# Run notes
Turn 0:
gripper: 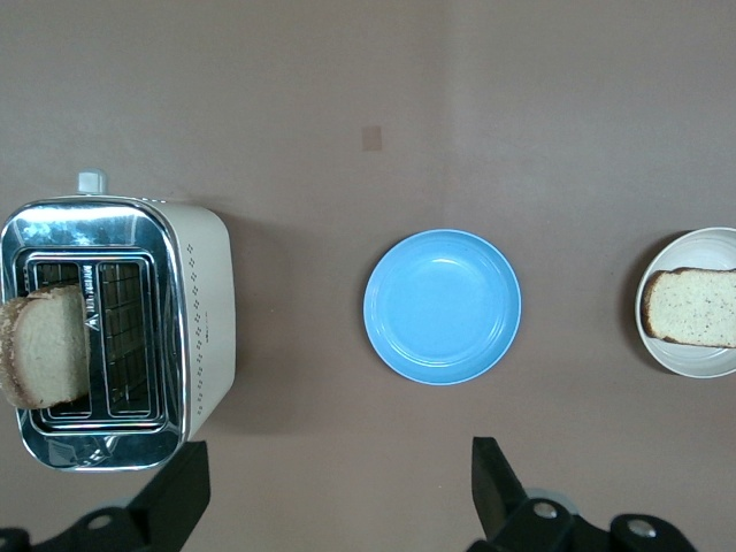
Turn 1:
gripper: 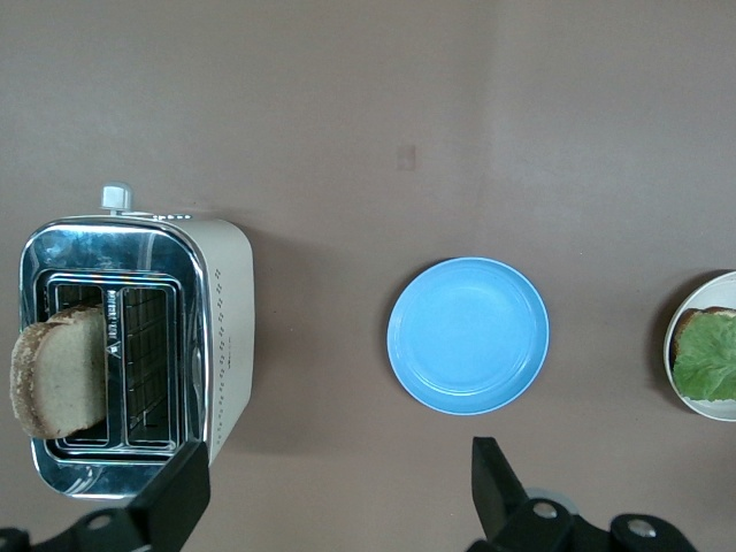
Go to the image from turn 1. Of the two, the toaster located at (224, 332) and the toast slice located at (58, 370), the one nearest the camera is the toast slice.
